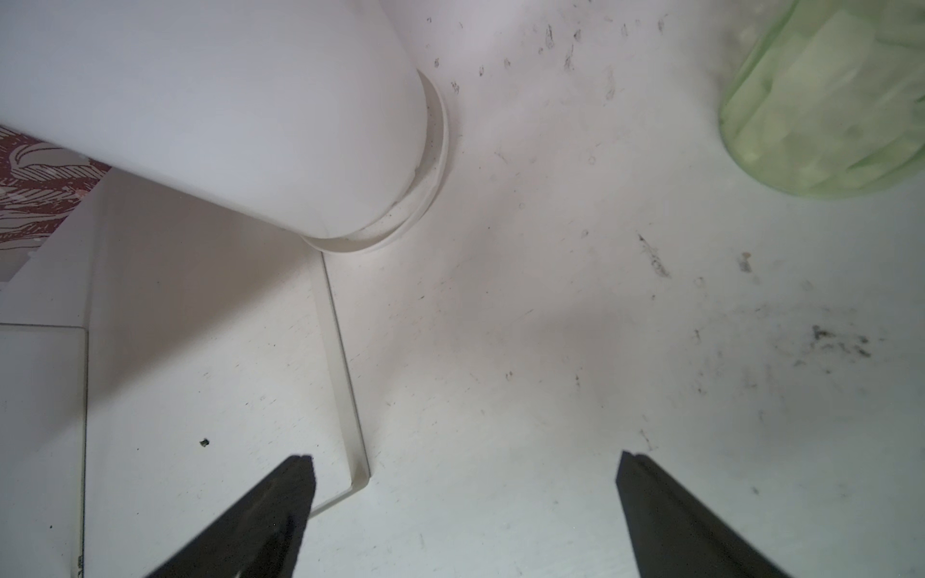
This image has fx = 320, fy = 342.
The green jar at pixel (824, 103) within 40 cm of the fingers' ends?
Yes.
